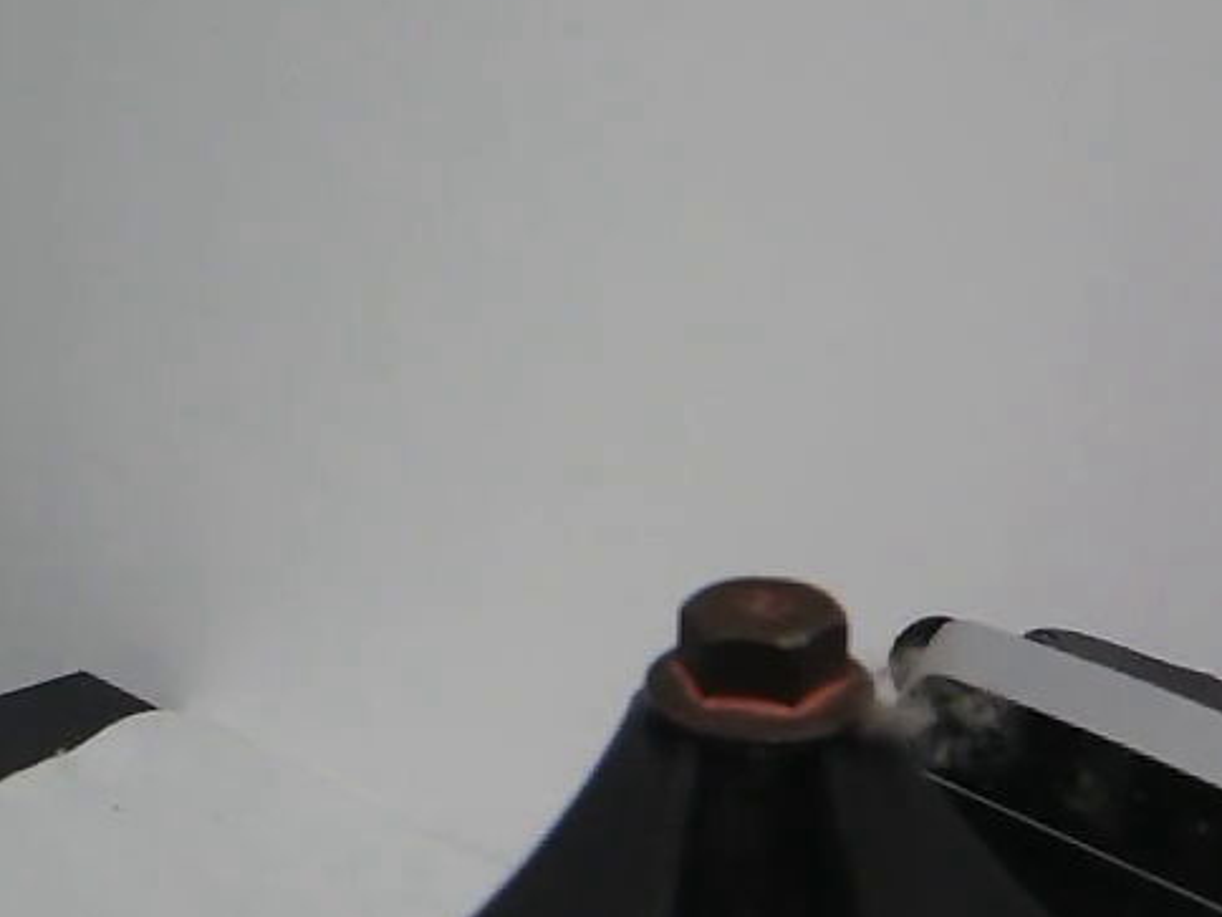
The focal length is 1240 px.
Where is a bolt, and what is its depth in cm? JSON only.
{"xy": [761, 637], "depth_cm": 10.5}
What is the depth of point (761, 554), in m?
0.700
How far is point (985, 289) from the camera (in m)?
0.640
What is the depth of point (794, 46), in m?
0.646
